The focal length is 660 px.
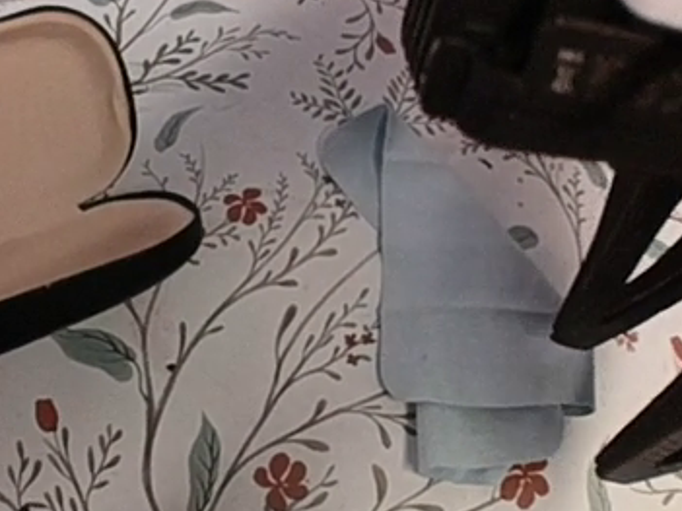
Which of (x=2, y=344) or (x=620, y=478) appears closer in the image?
(x=2, y=344)

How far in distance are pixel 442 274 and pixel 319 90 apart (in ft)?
0.278

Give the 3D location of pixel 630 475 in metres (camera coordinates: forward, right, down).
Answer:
(0.151, 0.074, 0.055)

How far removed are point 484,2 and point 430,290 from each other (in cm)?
13.6

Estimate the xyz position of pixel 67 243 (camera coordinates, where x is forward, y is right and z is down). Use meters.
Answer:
(0.178, -0.078, -0.003)

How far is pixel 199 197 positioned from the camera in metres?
0.209

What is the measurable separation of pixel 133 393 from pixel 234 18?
15.6cm

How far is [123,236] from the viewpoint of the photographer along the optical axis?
176 mm

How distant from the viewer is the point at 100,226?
0.182 m

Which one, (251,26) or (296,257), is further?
(251,26)

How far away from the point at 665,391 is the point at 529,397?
6.6 centimetres

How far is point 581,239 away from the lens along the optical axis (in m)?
0.240

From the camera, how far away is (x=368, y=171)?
0.230m

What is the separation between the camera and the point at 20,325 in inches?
5.05

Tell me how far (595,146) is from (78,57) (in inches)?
5.94

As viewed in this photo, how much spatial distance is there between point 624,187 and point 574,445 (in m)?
0.086

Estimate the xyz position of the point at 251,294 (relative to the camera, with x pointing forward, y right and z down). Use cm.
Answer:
(19.7, -2.7, 1.2)

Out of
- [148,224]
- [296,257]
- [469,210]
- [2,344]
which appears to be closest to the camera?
[2,344]

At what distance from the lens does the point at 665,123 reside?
8.6 cm

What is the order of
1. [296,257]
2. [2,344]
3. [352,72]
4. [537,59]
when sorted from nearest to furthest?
[537,59]
[2,344]
[296,257]
[352,72]

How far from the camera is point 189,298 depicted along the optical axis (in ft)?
0.628

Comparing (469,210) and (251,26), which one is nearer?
(469,210)

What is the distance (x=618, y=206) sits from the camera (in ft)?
0.532
